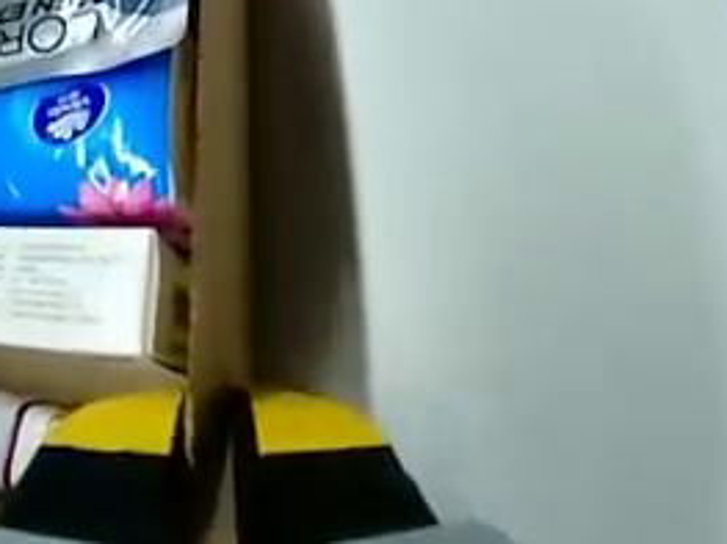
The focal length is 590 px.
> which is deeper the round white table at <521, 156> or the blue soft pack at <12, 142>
The round white table is the more distant one.
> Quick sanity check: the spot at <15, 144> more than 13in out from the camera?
No.
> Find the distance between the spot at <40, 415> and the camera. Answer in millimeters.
Approximately 144mm.
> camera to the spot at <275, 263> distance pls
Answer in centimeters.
Roughly 18.0cm.
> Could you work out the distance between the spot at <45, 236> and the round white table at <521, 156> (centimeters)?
The distance is about 14.9cm.
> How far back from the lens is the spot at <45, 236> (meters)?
Around 0.119m.
